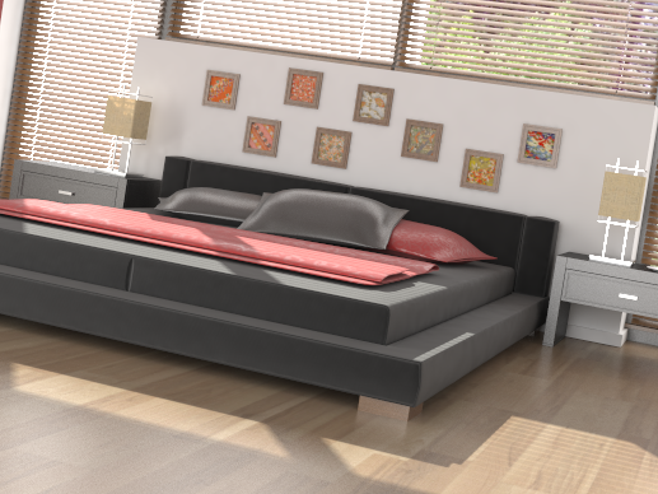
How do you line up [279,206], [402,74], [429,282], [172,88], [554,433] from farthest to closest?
[172,88]
[402,74]
[279,206]
[429,282]
[554,433]

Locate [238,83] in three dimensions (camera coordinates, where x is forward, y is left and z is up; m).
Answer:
(6.20, 0.50, 0.90)

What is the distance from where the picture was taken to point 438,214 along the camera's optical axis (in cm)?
565

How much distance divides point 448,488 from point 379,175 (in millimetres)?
3296

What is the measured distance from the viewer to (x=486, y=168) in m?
5.74

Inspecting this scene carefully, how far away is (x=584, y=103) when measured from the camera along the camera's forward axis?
5557mm

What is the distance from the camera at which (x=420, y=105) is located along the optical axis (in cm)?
585

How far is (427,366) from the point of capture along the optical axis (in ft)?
11.2

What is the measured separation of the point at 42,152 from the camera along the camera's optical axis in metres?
6.96

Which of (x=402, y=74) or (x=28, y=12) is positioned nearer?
(x=402, y=74)

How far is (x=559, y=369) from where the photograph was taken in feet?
15.3

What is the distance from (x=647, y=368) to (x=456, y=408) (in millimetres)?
1678

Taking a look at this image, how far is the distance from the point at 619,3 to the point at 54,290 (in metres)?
3.42

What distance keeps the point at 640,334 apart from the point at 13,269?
3.30m

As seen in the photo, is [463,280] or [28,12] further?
[28,12]

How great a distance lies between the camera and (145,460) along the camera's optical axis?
8.76 ft

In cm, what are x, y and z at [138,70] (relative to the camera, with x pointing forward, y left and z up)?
(641, 108, 100)

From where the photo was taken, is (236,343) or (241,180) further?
(241,180)

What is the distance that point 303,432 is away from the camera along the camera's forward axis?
311 centimetres

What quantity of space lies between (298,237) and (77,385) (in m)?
2.05

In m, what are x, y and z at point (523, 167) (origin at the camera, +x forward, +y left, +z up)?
(5.68, -0.99, 0.40)

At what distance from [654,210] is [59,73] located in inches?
142

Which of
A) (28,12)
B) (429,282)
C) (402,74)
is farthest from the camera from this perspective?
(28,12)
